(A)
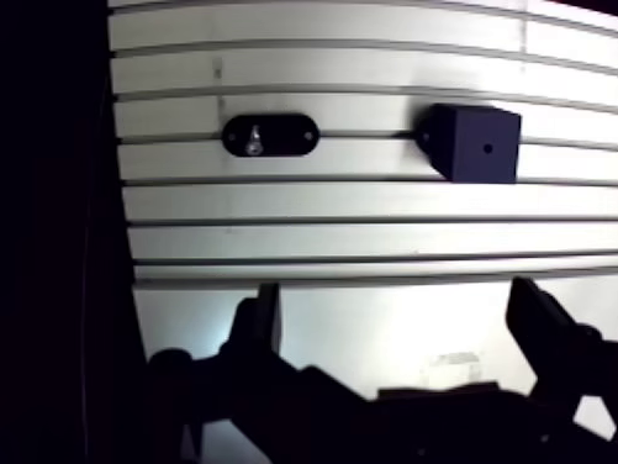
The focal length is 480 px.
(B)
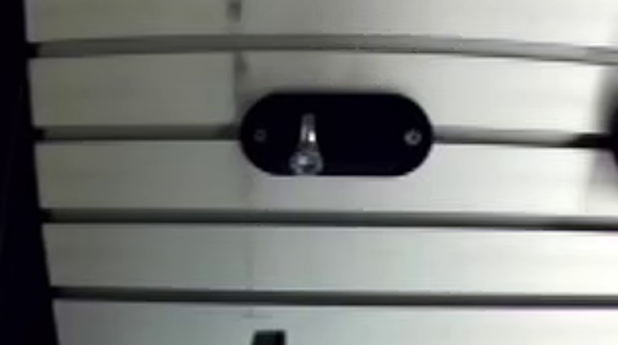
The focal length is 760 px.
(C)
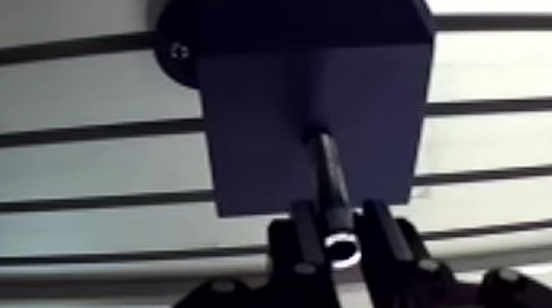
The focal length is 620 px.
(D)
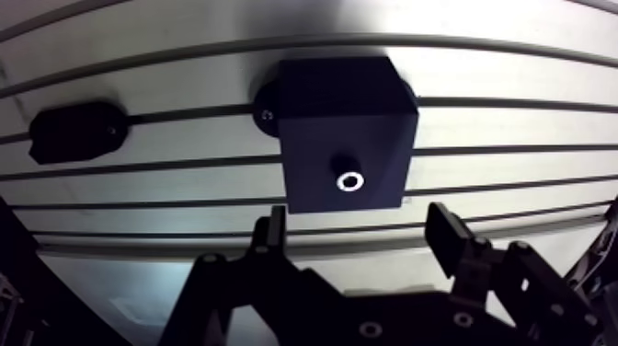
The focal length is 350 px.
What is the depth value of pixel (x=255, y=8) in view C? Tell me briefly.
Close to 204 mm.
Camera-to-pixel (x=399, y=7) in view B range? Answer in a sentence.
The depth is 404 mm.
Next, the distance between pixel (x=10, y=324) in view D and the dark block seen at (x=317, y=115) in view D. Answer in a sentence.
My estimate is 4294 mm.
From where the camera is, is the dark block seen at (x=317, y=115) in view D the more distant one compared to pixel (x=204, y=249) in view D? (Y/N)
N
